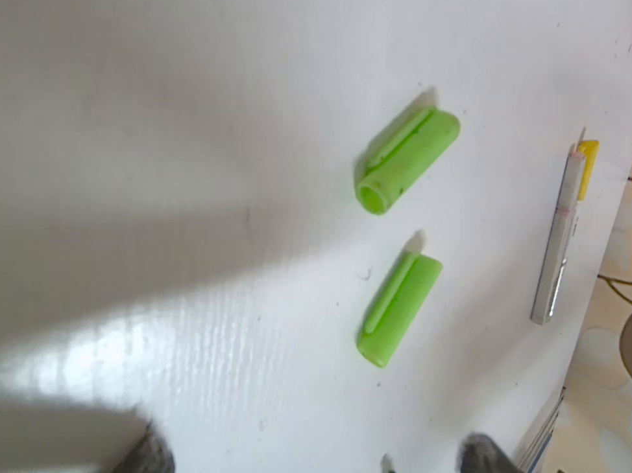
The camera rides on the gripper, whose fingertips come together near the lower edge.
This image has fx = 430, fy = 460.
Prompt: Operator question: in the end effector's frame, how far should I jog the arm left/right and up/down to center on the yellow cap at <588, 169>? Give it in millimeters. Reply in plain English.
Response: It's 192 millimeters right and 25 millimeters down.

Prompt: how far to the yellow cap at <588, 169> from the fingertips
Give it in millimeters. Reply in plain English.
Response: Looks like 296 millimeters.

